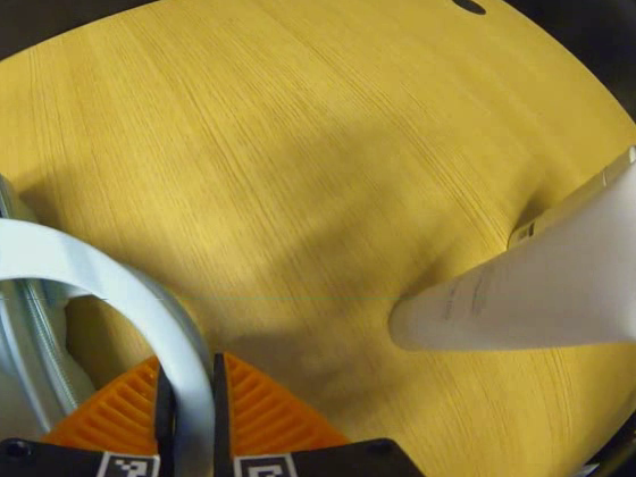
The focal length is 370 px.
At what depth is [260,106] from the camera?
0.26 meters

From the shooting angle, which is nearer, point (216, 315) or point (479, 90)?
point (216, 315)

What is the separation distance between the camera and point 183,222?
210mm

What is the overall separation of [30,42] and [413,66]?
1.300 feet

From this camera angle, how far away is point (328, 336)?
0.20 metres

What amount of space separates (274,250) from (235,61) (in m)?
0.19

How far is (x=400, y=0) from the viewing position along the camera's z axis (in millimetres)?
363

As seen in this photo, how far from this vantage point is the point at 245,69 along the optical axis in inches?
10.60

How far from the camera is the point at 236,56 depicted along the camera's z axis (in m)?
0.27

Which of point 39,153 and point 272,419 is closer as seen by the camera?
point 272,419

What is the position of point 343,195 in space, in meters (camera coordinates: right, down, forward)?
(0.017, -0.031, 0.239)

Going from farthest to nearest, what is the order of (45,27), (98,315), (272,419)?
(45,27) → (98,315) → (272,419)

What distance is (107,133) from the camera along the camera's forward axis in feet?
0.73

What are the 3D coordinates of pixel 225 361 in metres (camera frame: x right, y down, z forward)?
(-0.032, 0.054, 0.128)

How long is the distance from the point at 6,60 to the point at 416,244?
0.44 meters

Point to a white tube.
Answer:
(552, 279)

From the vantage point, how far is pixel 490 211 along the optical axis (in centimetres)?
26.0

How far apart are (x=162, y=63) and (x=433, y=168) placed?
245 mm

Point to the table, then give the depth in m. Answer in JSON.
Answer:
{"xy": [291, 132], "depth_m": 0.252}
